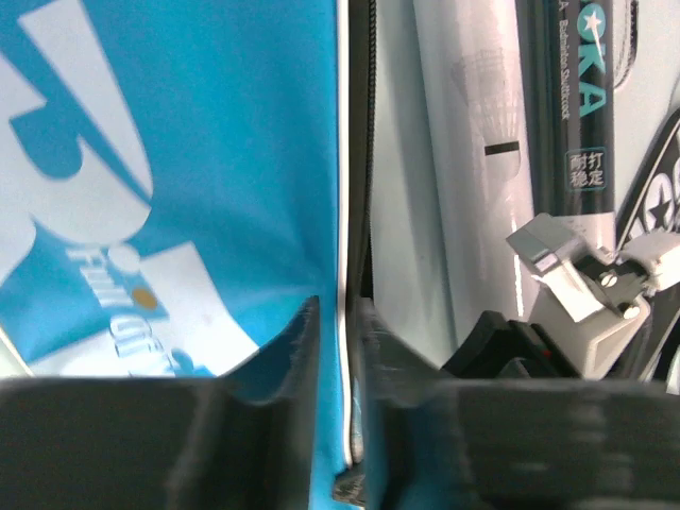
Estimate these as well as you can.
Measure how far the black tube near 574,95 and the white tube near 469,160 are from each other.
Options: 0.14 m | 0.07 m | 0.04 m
0.14 m
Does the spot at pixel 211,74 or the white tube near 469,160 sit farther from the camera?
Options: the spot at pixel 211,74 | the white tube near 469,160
the white tube near 469,160
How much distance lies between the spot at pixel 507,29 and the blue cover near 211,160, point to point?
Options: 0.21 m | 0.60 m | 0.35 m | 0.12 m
0.21 m
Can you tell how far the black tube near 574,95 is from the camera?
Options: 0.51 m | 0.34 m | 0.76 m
0.34 m
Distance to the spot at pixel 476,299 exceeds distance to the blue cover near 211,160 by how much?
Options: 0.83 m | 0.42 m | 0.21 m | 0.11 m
0.11 m
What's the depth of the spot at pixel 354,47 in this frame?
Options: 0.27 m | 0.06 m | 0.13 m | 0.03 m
0.13 m
